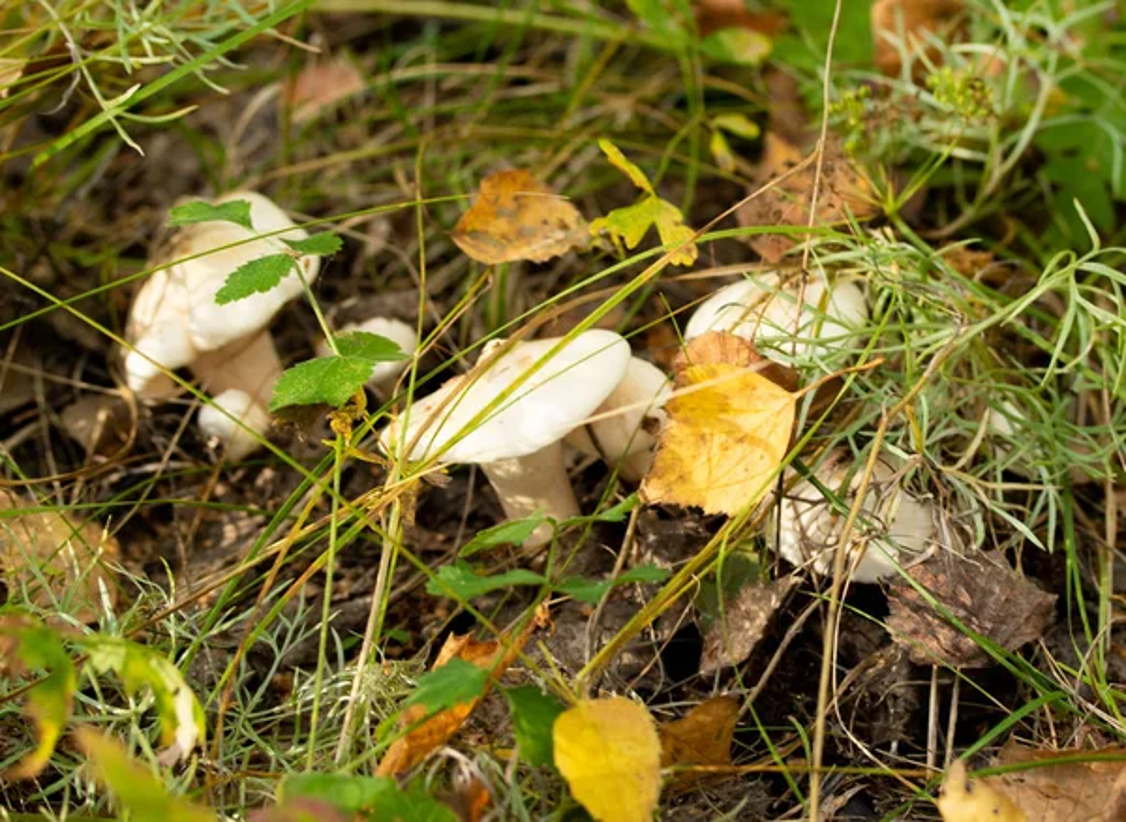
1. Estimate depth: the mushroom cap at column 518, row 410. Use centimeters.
40.1
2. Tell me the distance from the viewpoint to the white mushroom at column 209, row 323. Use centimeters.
46.4
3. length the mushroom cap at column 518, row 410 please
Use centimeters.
6.1
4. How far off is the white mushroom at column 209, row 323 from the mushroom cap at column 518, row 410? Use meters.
0.109
